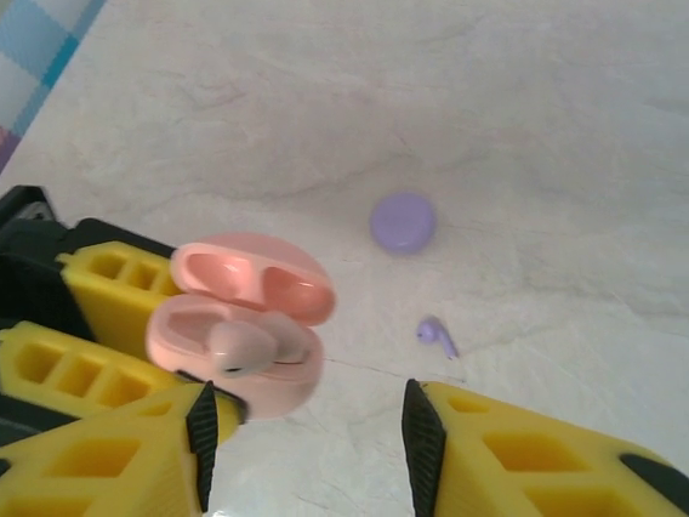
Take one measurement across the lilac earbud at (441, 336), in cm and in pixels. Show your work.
Actual size ≈ 2.9 cm
Opposite edges: (419, 324), (455, 345)
Size in the image = sqrt((455 - 419)^2 + (345 - 324)^2) = 42 px
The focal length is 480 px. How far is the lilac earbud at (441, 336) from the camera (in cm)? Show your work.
Depth = focal length * actual size / size in the image = 480 * 2.9 / 42 = 33.1 cm
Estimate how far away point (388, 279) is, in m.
0.374
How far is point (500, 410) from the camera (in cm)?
7.4
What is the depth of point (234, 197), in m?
0.464
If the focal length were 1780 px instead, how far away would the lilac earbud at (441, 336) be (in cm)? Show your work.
Depth = focal length * actual size / size in the image = 1780 * 2.9 / 42 = 122.9 cm
